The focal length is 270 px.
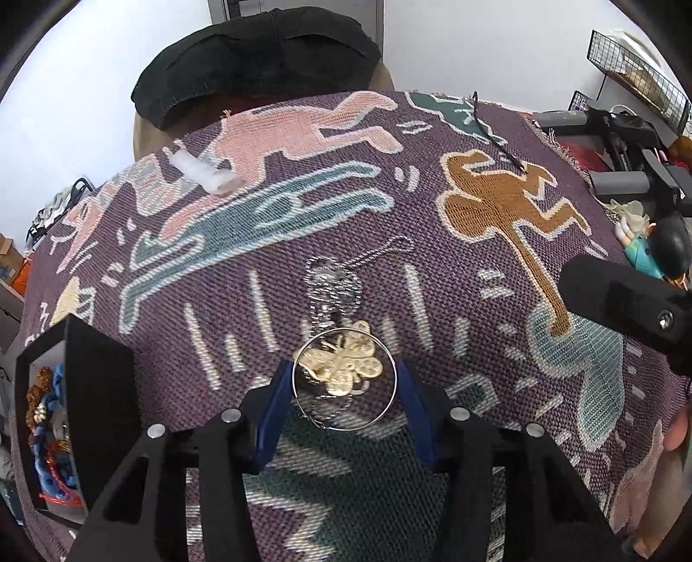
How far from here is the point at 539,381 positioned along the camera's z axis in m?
0.12

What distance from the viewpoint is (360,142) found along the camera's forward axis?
22.6 centimetres

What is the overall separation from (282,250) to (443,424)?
13.6 cm

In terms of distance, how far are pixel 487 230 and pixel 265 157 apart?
205 millimetres

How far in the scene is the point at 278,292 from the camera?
0.497ft

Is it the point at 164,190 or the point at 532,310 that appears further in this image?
the point at 164,190

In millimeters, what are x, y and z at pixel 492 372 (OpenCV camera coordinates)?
(80, 42, 125)

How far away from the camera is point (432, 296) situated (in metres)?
0.15

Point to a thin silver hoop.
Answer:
(387, 400)

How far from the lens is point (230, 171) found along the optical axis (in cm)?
19.4

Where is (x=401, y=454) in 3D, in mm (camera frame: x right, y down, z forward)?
(26, 76, 109)

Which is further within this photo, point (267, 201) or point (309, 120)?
point (309, 120)

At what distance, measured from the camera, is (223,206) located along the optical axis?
0.625 ft

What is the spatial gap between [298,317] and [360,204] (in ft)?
0.31

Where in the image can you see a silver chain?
(333, 290)

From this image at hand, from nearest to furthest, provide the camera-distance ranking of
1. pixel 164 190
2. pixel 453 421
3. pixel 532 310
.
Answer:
pixel 453 421 < pixel 532 310 < pixel 164 190

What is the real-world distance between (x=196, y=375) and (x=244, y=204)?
132mm

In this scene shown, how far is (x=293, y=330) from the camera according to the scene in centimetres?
14.1

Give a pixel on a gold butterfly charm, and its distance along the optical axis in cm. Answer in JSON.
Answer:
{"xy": [340, 368], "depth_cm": 12.6}

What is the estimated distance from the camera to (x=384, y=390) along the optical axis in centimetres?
12.5
